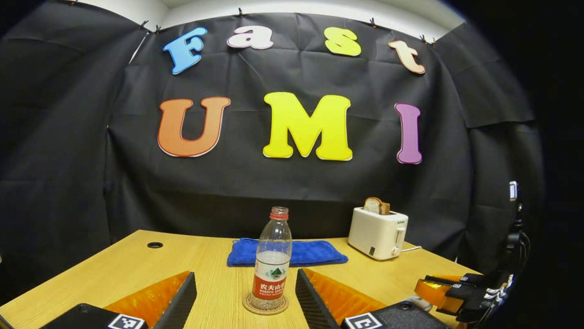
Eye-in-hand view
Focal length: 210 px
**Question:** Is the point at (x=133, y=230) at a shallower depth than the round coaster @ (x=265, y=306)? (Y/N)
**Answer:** N

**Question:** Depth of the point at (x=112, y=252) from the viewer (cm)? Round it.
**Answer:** Around 32 cm.

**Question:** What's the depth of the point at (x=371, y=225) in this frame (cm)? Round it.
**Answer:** Roughly 55 cm from the viewpoint.

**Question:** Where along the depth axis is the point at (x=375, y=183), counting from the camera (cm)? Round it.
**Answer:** Somewhere near 71 cm.

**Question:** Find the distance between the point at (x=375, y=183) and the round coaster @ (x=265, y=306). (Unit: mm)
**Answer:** Estimated: 599 mm.

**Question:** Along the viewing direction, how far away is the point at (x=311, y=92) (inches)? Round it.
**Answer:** The depth is 28 in.

